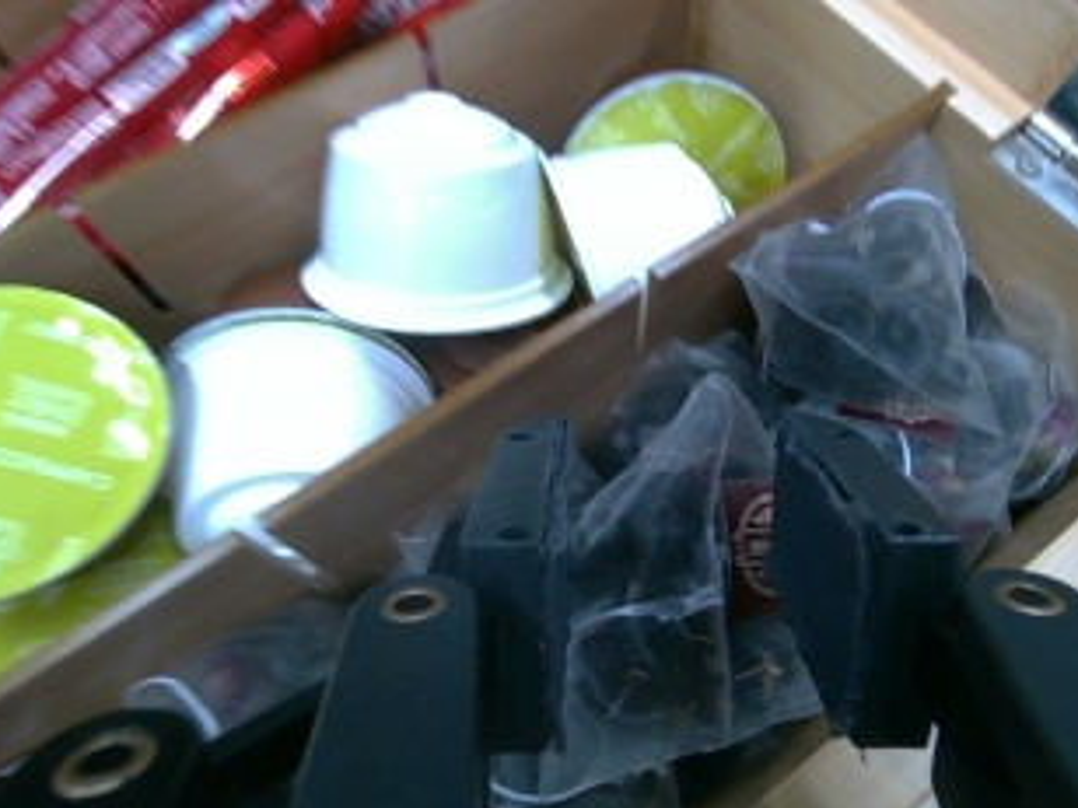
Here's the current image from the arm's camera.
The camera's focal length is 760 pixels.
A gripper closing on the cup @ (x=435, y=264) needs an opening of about 4 cm.
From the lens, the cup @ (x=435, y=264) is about 13 cm away.
